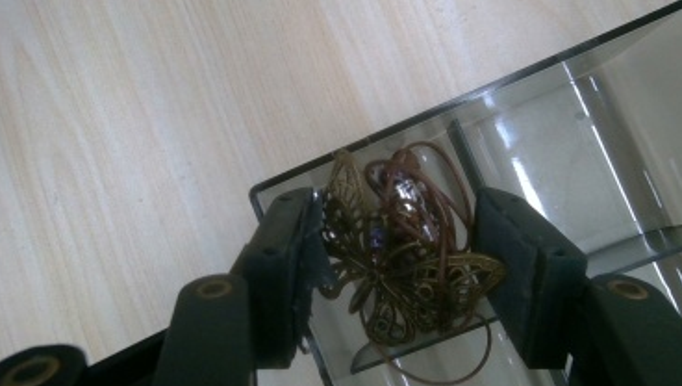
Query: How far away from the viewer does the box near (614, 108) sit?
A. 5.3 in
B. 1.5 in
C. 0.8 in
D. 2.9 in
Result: A
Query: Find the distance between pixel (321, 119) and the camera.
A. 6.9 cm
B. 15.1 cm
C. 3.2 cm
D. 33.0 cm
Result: B
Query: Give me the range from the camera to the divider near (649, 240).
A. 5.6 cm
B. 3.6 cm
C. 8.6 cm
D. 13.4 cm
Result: D
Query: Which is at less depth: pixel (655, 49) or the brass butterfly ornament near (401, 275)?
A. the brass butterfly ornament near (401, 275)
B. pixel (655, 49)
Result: A
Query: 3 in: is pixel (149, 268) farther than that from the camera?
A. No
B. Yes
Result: B
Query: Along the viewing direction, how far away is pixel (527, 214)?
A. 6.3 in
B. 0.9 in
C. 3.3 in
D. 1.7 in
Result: C
